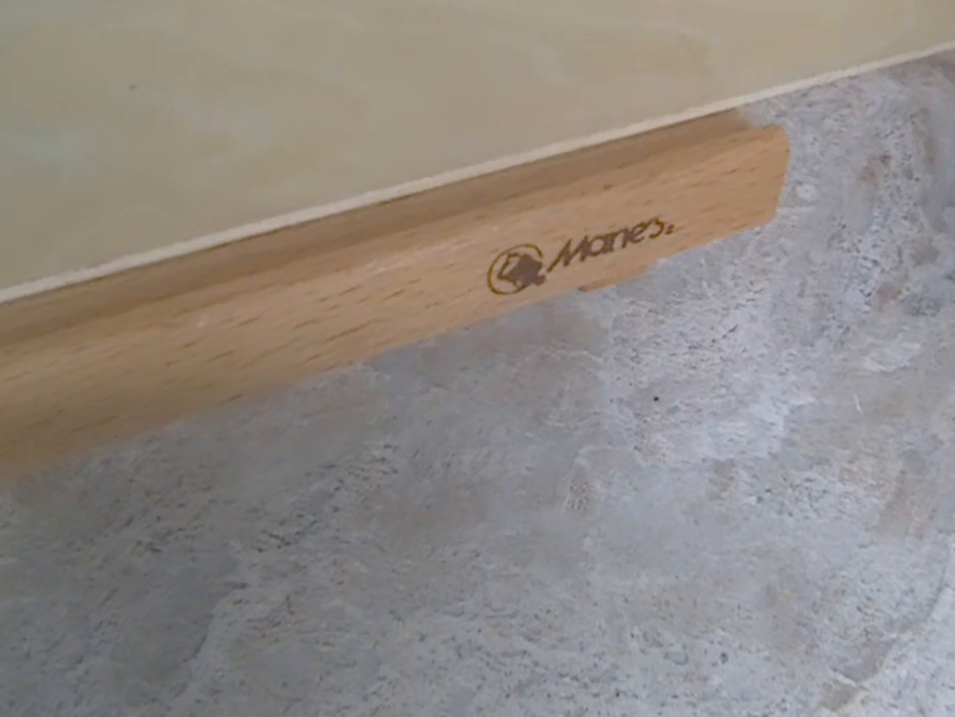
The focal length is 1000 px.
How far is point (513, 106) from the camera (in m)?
0.171
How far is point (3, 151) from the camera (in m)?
0.137
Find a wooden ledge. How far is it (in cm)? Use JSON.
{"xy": [130, 374], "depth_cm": 14.9}
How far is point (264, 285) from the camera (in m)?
0.154
